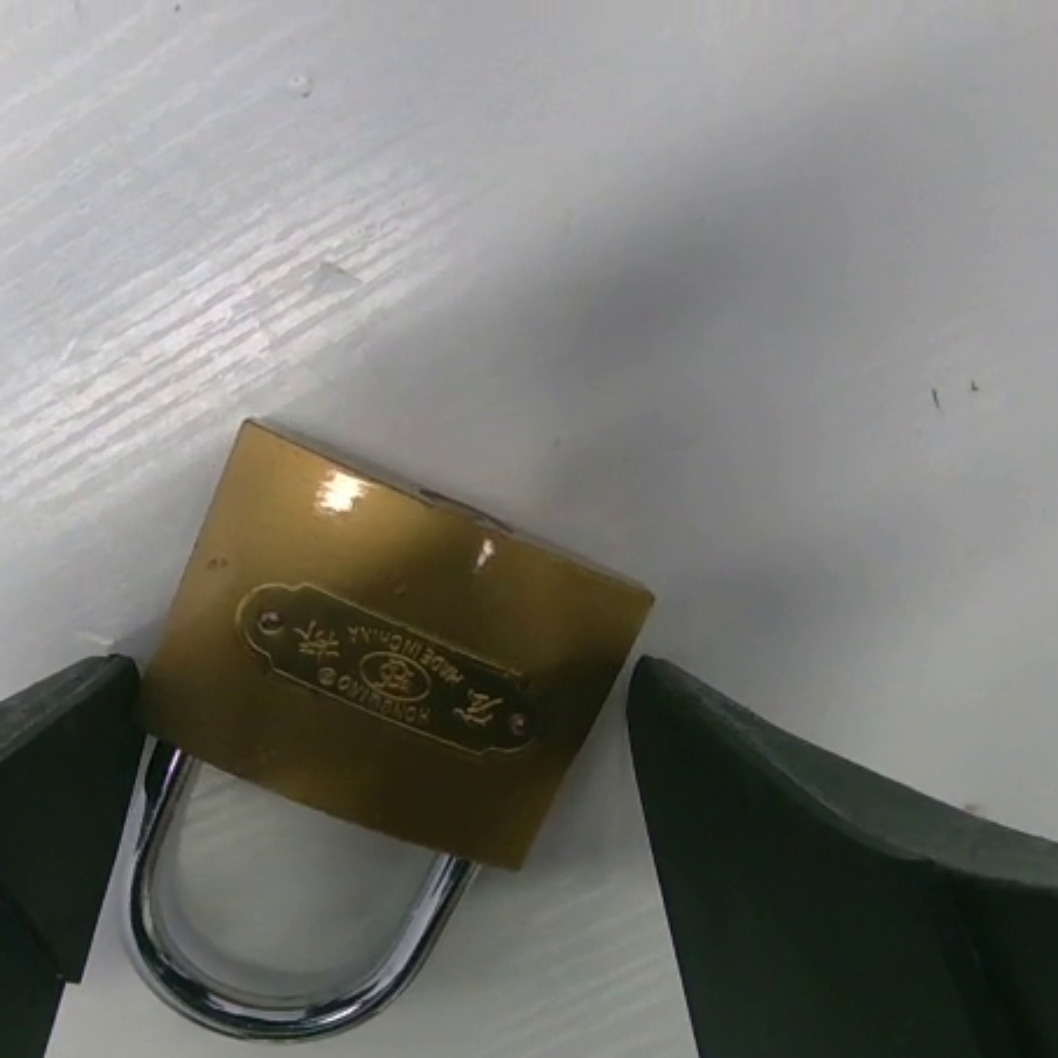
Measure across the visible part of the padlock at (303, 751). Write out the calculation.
Physical span ≈ 6.5 cm
Edge pixels: (143, 686), (530, 845)
Span in the image = √((530 - 143)² + (845 - 686)²) = 418 px
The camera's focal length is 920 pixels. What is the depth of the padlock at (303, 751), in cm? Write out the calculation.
Depth = focal length × physical span / span in the image = 920 × 6.5 / 418 = 14.3 cm
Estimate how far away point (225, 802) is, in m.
0.16
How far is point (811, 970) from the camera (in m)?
0.08
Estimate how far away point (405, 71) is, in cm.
13.2
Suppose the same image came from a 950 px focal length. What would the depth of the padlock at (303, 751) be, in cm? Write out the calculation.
Depth = focal length × physical span / span in the image = 950 × 6.5 / 418 = 14.8 cm
